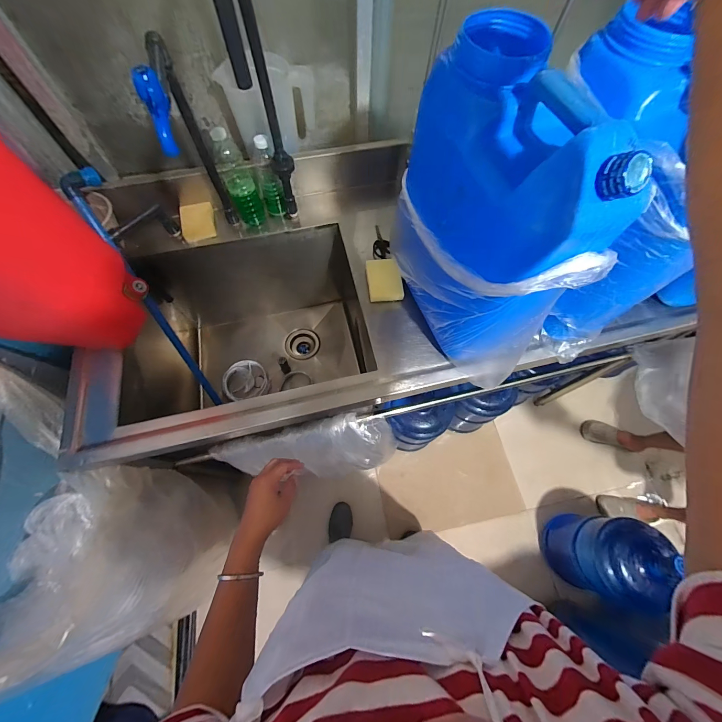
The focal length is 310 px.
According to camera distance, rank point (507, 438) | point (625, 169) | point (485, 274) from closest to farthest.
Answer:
point (625, 169), point (485, 274), point (507, 438)

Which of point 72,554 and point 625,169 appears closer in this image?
point 625,169

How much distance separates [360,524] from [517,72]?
1.45m

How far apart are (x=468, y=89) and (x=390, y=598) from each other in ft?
1.91

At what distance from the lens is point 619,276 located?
48.5 cm

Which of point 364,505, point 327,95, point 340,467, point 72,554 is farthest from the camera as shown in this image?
point 364,505

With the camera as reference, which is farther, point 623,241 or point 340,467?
point 340,467

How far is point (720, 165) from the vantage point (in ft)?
0.58

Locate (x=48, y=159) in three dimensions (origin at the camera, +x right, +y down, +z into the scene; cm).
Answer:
(-72.8, -47.0, 72.6)

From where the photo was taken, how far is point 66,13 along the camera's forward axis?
0.57 meters

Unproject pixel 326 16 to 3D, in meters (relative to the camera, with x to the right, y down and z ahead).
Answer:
(-0.074, -0.727, 0.658)

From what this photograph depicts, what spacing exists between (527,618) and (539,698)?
0.06 meters

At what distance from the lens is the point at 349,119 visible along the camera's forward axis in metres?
0.84

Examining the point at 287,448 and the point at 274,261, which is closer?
the point at 287,448

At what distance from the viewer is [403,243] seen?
0.59m

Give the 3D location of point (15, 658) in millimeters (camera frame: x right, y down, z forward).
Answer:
(-552, 475, 497)

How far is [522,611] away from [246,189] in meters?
0.88

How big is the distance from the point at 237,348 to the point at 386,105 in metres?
0.85

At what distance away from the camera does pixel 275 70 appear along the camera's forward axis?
0.65m

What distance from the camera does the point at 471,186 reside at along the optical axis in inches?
15.99

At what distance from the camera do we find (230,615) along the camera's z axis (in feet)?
1.37

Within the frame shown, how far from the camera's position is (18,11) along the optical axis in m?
0.56

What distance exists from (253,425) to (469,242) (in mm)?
507
